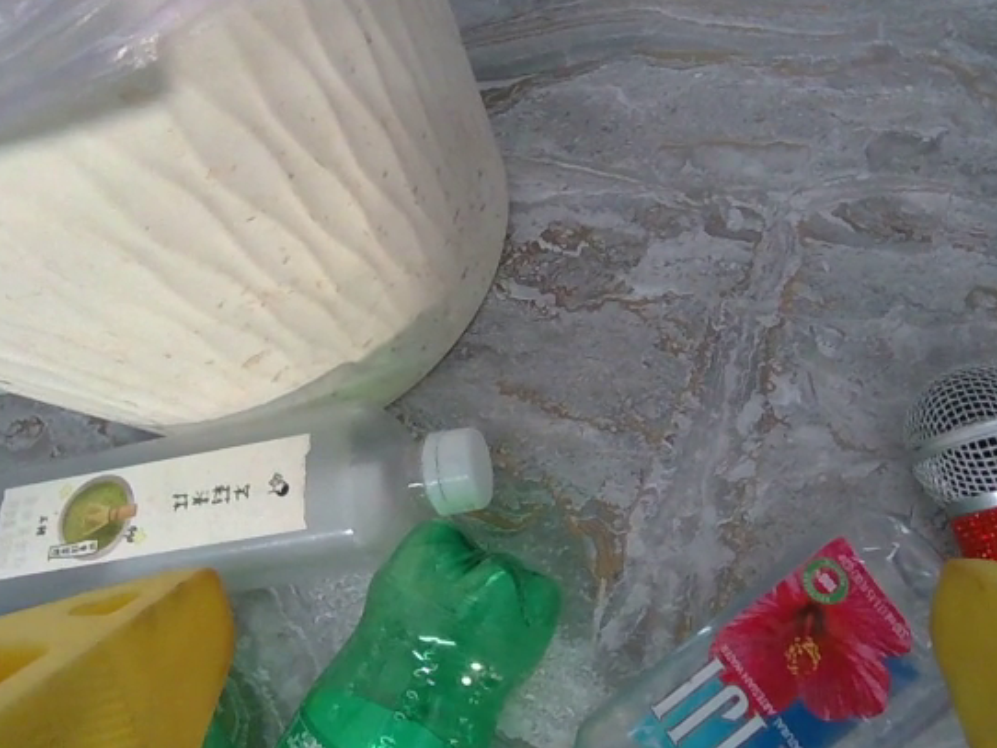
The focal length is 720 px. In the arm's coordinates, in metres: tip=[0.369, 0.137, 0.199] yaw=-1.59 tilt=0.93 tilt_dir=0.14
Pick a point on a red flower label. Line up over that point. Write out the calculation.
Red flower label: at (812, 642)
Going straight down, the gripper lands at: (677, 652)
Error right in the picture ≈ 0.038 m
Error up in the picture ≈ 0.002 m
Picture right, in the arm's axes = (cos(yaw), sin(yaw)) = (cos(-1.59), sin(-1.59)) = (-0.019, -1.000)
Picture up, in the arm's axes = (-sin(yaw), cos(yaw)) = (1.000, -0.019)
Move = error right × picture right + error up × picture up = 0.038 × (-0.019, -1.000) + 0.002 × (1.000, -0.019) = (0.001, -0.038) m
Target = tip + move = (0.369, 0.137) + (0.001, -0.038) = (0.370, 0.099) m
Length of the move = √(0.001² + (-0.038)²) = 0.038 m
Lined up before moving (within 0.02 m)? 0.038 ≥ 0.02, so no
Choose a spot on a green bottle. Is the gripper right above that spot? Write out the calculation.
Green bottle: at (455, 627)
Going straight down, the gripper lands at: (677, 652)
Error right in the picture ≈ -0.066 m
Error up in the picture ≈ 0.009 m
Picture right, in the arm's axes = (cos(yaw), sin(yaw)) = (cos(-1.59), sin(-1.59)) = (-0.019, -1.000)
Picture up, in the arm's axes = (-sin(yaw), cos(yaw)) = (1.000, -0.019)
Move = error right × picture right + error up × picture up = -0.066 × (-0.019, -1.000) + 0.009 × (1.000, -0.019) = (0.010, 0.066) m
Target = tip + move = (0.369, 0.137) + (0.010, 0.066) = (0.379, 0.203) m
Length of the move = √(0.010² + 0.066²) = 0.067 m
Lined up (within 0.02 m)? 0.067 ≥ 0.02, so no
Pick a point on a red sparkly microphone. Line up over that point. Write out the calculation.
Red sparkly microphone: at (990, 438)
Going straight down, the gripper lands at: (677, 652)
Error right in the picture ≈ 0.099 m
Error up in the picture ≈ 0.057 m
Picture right, in the arm's axes = (cos(yaw), sin(yaw)) = (cos(-1.59), sin(-1.59)) = (-0.019, -1.000)
Picture up, in the arm's axes = (-sin(yaw), cos(yaw)) = (1.000, -0.019)
Move = error right × picture right + error up × picture up = 0.099 × (-0.019, -1.000) + 0.057 × (1.000, -0.019) = (0.055, -0.100) m
Target = tip + move = (0.369, 0.137) + (0.055, -0.100) = (0.424, 0.037) m
Length of the move = √(0.055² + (-0.100)²) = 0.114 m
Lined up before moving (within 0.02 m)? 0.114 ≥ 0.02, so no
